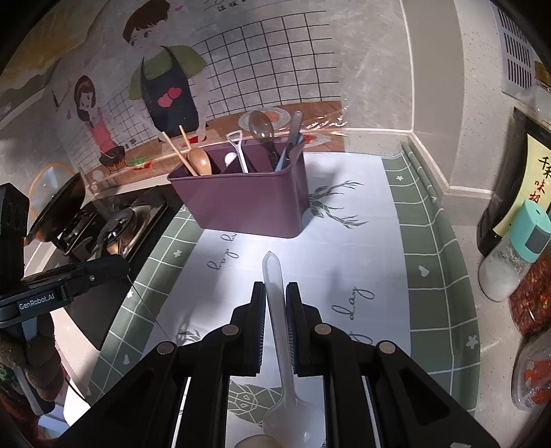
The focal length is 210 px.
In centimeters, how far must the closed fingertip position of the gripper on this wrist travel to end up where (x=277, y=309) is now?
1.3

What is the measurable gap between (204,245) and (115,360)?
23.3 cm

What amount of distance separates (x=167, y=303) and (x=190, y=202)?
15.1 cm

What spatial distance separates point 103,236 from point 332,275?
47.2 cm

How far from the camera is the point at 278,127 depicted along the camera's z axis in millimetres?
416

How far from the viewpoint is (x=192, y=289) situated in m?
0.263

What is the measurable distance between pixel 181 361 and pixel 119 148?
0.785 metres

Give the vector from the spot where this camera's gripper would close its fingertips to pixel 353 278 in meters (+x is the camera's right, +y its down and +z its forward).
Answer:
(0.087, 0.013, 0.094)

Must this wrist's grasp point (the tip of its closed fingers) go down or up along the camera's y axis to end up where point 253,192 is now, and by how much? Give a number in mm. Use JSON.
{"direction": "up", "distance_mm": 85}

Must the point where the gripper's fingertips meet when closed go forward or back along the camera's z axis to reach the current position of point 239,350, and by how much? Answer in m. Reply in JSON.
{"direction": "back", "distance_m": 0.057}

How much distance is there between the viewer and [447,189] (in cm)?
20.7

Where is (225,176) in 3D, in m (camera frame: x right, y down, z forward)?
(-0.057, -0.066, 0.235)

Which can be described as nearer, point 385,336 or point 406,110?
point 385,336

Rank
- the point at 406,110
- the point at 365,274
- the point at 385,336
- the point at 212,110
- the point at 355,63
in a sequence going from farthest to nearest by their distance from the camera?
1. the point at 212,110
2. the point at 406,110
3. the point at 355,63
4. the point at 365,274
5. the point at 385,336

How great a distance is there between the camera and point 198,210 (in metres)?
0.306

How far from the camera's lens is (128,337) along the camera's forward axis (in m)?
0.222

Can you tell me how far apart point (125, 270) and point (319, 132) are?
0.407 meters

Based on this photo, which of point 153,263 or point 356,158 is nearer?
point 153,263

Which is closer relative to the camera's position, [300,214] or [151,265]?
[300,214]

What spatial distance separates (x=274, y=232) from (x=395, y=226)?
168 millimetres

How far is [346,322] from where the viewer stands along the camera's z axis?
7.54 inches

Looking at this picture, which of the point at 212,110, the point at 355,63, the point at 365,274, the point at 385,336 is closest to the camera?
the point at 385,336

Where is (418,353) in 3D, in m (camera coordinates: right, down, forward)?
(0.138, 0.114, 0.145)

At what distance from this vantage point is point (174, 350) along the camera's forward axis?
2.54 inches

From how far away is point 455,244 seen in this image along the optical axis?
180mm

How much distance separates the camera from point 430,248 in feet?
0.710

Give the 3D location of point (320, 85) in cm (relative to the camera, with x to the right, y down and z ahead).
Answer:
(8.8, -28.3, 32.6)
